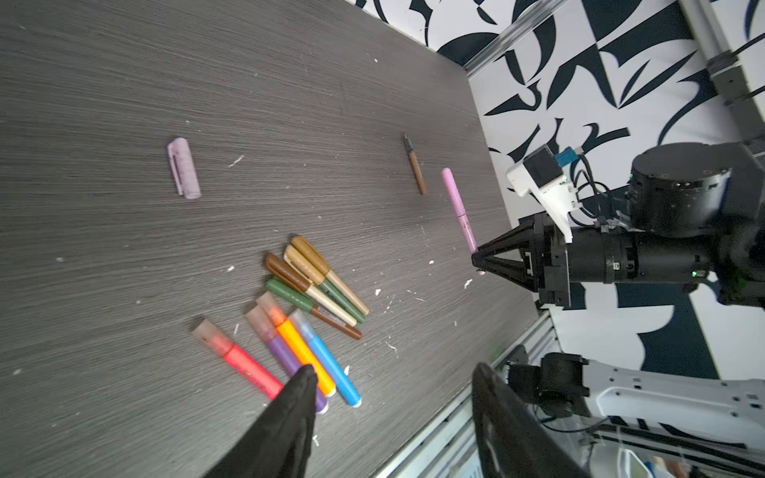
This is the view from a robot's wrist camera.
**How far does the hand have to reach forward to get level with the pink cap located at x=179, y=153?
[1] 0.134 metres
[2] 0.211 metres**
2

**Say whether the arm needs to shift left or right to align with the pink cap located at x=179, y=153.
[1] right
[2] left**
2

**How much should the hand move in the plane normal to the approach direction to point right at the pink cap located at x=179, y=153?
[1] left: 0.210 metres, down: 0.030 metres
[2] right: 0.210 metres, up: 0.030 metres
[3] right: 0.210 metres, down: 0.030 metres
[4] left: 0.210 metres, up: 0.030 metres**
4

